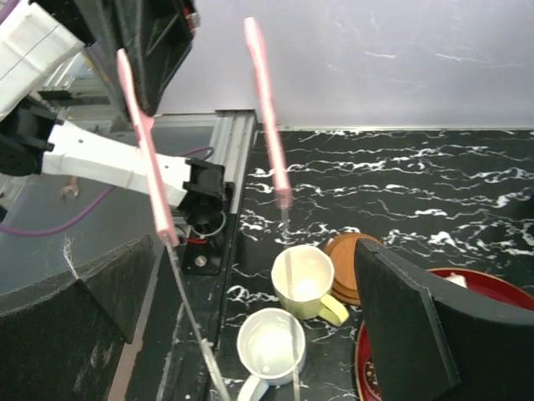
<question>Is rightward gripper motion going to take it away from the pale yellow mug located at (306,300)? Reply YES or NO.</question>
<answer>NO.</answer>
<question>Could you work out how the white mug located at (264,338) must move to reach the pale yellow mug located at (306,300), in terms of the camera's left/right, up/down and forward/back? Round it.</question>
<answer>Right by 5 centimeters, up by 6 centimeters and back by 3 centimeters.</answer>
